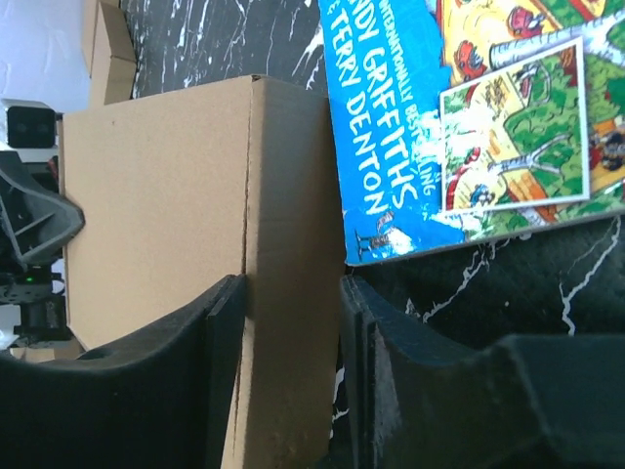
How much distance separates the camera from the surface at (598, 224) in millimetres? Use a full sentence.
The camera sees the surface at (598, 224) at a depth of 107 mm.

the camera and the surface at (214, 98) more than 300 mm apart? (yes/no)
No

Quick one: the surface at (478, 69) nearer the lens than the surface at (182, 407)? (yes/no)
No

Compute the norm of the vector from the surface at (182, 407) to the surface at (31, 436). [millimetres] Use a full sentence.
A string stretched from the surface at (182, 407) to the surface at (31, 436) would measure 43 mm.

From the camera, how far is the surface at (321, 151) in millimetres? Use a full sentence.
The surface at (321, 151) appears at a camera distance of 160 mm.

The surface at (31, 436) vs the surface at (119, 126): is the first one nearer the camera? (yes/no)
Yes

